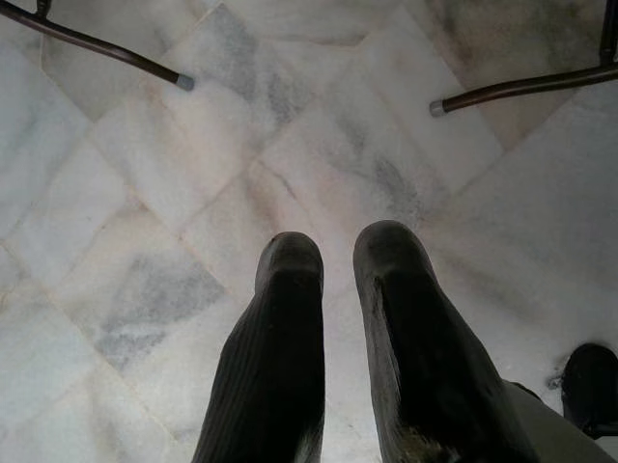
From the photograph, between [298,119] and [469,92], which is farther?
[298,119]

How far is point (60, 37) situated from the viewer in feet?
2.107

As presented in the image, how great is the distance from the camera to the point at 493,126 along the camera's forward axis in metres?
0.658

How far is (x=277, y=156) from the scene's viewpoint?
70.5cm

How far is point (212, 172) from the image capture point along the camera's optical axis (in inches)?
28.32

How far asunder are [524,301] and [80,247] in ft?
2.574

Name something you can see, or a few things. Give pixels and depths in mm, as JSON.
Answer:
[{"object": "floor tiles", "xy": [146, 193], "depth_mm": 735}]

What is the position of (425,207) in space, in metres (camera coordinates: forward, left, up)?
(0.662, -0.190, 0.043)

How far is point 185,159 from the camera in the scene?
729mm

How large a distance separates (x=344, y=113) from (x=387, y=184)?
0.483 ft

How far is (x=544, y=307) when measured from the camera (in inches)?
24.61

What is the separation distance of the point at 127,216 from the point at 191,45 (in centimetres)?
34.2

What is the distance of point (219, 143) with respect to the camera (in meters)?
0.722

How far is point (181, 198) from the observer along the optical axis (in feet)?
2.377

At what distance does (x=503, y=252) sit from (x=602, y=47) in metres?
0.359

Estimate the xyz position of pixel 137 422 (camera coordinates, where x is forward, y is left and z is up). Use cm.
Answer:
(71.5, 31.0, -33.9)

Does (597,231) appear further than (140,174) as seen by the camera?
No
